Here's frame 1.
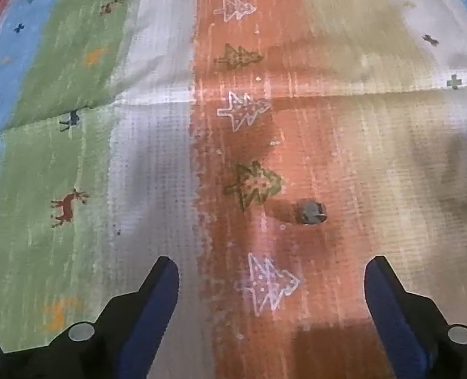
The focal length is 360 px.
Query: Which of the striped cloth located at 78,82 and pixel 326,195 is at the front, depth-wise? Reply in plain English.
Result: Pixel 326,195 is nearer the lens.
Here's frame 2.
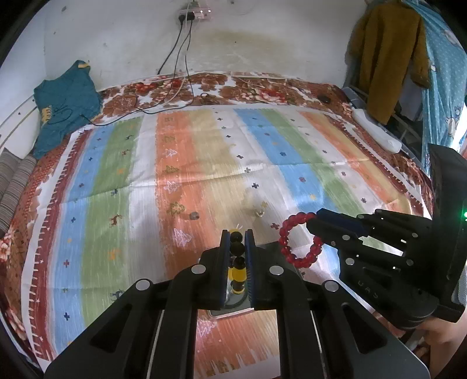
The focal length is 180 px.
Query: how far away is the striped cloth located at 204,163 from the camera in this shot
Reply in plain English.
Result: Around 462 mm.
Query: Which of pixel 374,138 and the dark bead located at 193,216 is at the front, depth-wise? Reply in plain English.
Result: The dark bead located at 193,216.
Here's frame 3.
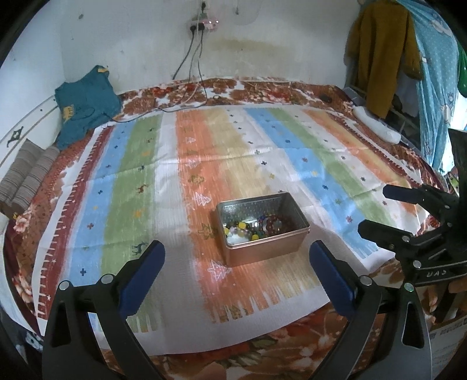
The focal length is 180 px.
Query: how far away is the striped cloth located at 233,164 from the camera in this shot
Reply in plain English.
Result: Around 483 mm.
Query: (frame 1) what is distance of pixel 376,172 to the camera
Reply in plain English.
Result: It's about 245 mm away.
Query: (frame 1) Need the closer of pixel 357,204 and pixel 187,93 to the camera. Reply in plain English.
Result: Pixel 357,204 is closest.
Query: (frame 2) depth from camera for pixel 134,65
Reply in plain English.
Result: Somewhere near 689 mm.
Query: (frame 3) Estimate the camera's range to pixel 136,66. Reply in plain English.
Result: Approximately 768 mm.
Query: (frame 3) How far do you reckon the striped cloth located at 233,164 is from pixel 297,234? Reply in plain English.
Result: My estimate is 279 mm.
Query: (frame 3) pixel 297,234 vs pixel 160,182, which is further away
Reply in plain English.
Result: My answer is pixel 160,182.
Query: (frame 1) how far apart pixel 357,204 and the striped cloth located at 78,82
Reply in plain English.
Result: Just about 264 mm.
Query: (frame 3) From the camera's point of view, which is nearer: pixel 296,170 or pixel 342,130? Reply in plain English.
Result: Pixel 296,170 is the nearer one.
